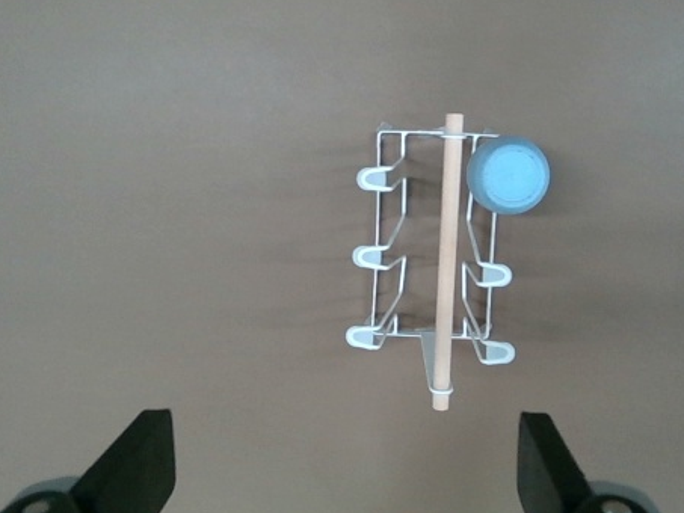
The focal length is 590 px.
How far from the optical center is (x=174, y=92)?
0.65 metres

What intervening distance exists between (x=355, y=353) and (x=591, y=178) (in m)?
0.33

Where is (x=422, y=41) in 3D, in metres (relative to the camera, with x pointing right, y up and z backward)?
(0.086, 0.231, -0.611)

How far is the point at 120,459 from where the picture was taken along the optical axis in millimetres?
129

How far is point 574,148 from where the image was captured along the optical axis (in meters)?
0.62

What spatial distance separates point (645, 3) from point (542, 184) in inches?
10.88

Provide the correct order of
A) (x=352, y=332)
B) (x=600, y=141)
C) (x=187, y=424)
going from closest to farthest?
(x=352, y=332)
(x=600, y=141)
(x=187, y=424)

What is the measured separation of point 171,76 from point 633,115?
50.5 cm

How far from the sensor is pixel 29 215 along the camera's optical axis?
69.5cm

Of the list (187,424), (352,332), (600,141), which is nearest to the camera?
(352,332)

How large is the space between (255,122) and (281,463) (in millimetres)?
407

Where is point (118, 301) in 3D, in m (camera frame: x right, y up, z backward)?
(-0.260, -0.051, -0.705)

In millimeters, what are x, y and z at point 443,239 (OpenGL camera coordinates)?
(83, 14, -474)

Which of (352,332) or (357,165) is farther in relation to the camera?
(357,165)

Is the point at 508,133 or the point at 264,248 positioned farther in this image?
the point at 264,248

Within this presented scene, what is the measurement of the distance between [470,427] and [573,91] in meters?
0.40

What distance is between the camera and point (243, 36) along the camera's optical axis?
63.0cm

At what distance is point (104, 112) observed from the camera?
2.173 feet

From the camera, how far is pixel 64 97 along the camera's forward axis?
66.3 cm

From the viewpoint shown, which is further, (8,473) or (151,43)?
(8,473)

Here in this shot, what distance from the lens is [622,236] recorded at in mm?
629

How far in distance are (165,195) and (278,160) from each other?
13.6cm

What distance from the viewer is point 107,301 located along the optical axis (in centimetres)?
70.6
